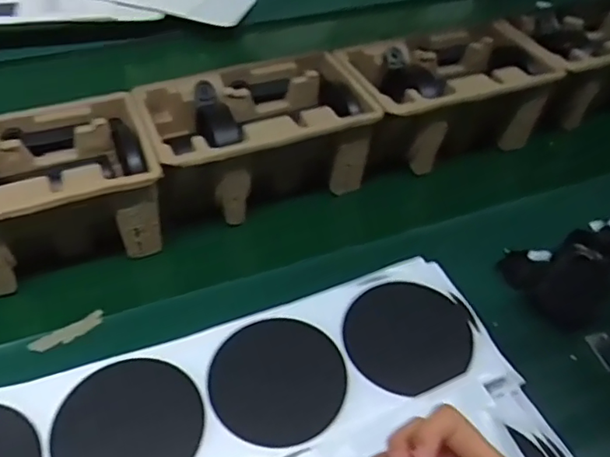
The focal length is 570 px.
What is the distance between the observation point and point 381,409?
37.6 centimetres

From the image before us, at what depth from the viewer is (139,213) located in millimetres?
517

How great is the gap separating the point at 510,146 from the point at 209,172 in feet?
1.177

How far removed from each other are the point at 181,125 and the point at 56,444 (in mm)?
348

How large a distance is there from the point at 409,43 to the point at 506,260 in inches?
11.37

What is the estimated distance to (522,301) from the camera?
1.770 ft

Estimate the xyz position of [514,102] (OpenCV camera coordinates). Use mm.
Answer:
(239, -144, 645)

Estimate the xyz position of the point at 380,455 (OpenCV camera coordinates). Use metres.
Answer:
(0.043, 0.128, 0.319)

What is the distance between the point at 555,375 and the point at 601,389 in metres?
0.042

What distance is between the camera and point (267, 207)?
62.7cm

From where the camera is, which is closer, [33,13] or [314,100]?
[314,100]

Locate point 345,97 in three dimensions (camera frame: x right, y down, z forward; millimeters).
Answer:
(44, -140, 605)

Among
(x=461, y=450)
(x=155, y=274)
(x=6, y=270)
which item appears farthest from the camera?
(x=155, y=274)

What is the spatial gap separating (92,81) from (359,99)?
55.8 centimetres

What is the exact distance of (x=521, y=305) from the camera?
1.776 feet

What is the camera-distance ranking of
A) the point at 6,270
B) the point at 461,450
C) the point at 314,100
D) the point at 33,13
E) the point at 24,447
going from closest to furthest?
the point at 461,450
the point at 24,447
the point at 6,270
the point at 314,100
the point at 33,13

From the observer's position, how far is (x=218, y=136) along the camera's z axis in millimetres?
541

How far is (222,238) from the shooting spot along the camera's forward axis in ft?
1.982

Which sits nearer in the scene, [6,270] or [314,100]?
[6,270]

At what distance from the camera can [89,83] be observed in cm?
95.2

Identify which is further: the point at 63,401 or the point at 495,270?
the point at 495,270

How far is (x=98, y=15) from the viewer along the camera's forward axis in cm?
87.4

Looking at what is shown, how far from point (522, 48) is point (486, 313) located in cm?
32.5
